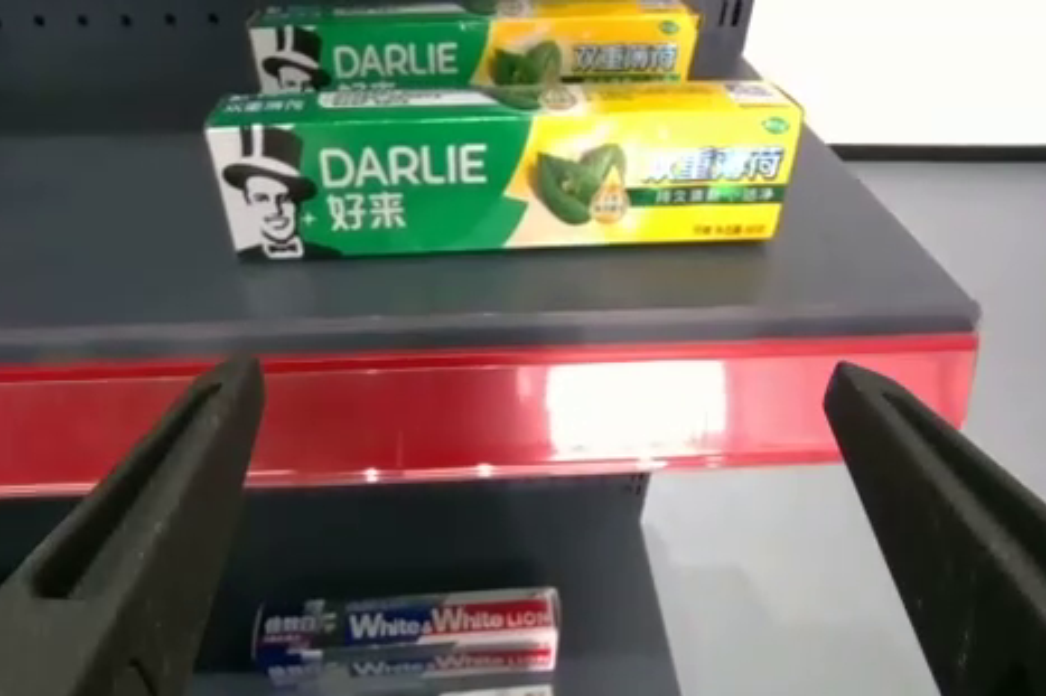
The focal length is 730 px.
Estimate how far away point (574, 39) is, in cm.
31.1
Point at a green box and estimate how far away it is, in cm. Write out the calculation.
Location: (502, 166)
Edge pixels: (217, 179), (793, 155)
Size in the image = √((793 - 217)² + (179 - 155)²) = 576 px
Real size ≈ 18.9 cm
Distance from the camera = focal length × real size / size in the image = 730 × 18.9 / 576 = 24.0 cm
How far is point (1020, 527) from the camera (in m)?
0.086
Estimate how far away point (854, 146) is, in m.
2.385
